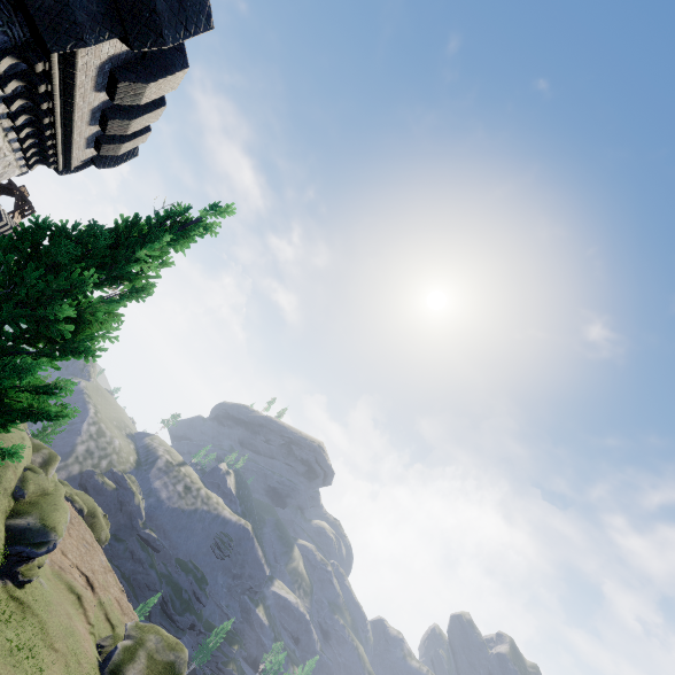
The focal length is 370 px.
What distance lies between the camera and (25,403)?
4.68 m

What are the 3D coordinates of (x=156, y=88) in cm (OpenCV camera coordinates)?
(-464, -633, 927)

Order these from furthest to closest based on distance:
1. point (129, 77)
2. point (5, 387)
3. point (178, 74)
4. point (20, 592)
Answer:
point (20, 592) → point (178, 74) → point (129, 77) → point (5, 387)

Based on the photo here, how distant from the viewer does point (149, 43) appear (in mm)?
7081

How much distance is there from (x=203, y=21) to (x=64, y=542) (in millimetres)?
61819

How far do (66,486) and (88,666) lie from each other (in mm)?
41709

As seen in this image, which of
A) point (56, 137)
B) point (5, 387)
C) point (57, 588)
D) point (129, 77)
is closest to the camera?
point (5, 387)

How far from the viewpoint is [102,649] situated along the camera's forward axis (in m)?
34.2

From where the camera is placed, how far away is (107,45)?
7.21 m

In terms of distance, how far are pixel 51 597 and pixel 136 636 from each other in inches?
337

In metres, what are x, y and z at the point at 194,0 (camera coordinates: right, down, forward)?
(-2.80, -6.54, 7.09)

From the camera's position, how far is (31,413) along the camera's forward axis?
4.49 metres

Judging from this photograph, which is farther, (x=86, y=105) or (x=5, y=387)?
(x=86, y=105)

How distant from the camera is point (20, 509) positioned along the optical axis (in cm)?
3145

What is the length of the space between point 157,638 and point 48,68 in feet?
148

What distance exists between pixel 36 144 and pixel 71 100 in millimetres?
4168

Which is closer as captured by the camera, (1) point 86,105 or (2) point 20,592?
(1) point 86,105

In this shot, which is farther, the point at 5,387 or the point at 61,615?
the point at 61,615

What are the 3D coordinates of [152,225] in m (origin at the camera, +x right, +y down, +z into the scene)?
(-2.87, -1.72, 5.58)

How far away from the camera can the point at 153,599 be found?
256ft

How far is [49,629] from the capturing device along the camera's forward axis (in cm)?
2855

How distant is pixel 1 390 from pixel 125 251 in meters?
2.40

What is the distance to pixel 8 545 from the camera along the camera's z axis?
2837 cm
